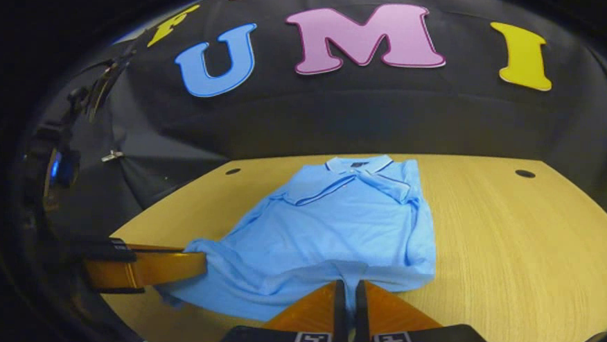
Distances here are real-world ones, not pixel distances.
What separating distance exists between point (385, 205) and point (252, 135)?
57.7 centimetres

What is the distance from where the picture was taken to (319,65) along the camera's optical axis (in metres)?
0.50

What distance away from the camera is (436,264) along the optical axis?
18.5cm

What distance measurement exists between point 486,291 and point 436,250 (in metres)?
0.10

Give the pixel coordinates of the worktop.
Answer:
[527, 260]

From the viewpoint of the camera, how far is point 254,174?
2.136 feet

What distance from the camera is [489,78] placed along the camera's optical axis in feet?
1.04

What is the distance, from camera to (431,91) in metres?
0.44

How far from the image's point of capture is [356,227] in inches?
11.41

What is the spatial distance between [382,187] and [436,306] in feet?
0.92

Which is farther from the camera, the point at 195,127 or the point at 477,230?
the point at 195,127

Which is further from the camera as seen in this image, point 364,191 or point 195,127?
point 195,127

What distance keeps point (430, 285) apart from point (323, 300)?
0.15m

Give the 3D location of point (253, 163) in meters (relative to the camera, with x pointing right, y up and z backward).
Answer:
(-0.192, 0.038, -0.781)

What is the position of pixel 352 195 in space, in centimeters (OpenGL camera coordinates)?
(9.2, -5.3, -38.6)

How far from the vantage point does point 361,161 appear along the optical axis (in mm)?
564

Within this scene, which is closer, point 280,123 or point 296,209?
point 296,209

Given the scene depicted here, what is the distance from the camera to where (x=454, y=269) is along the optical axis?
168mm
